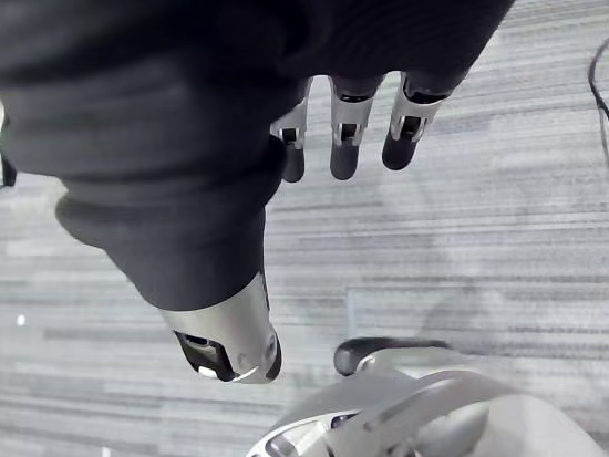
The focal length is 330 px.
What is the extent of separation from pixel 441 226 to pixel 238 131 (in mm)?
573

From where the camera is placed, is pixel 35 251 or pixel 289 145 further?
pixel 35 251

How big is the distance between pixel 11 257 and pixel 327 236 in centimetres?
80.2

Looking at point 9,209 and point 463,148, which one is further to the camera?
point 9,209

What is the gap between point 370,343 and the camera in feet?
1.777

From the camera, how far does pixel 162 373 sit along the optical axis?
0.631 metres

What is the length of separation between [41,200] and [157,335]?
0.503 metres

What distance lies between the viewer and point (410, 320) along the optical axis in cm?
54.4

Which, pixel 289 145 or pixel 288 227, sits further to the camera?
pixel 288 227

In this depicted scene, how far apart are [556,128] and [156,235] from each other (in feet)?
2.264

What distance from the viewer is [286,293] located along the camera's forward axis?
60.7 centimetres

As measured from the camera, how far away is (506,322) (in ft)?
1.687

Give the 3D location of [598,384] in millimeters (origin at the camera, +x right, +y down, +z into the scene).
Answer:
(419, 223, 468)

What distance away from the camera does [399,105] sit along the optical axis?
0.147 metres

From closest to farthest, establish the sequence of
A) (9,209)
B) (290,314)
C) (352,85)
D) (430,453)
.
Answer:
(430,453)
(352,85)
(290,314)
(9,209)

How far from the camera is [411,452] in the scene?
8.4cm

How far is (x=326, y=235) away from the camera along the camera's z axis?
2.023 feet

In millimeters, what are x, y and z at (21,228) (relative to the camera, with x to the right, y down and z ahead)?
(-719, 0, 826)

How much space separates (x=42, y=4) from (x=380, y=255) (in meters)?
0.575

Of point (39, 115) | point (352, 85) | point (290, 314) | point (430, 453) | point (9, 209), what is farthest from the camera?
point (9, 209)

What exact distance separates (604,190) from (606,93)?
0.545 ft

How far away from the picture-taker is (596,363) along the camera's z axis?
475mm

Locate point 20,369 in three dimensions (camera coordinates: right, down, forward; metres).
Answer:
(-0.645, 0.319, 0.714)
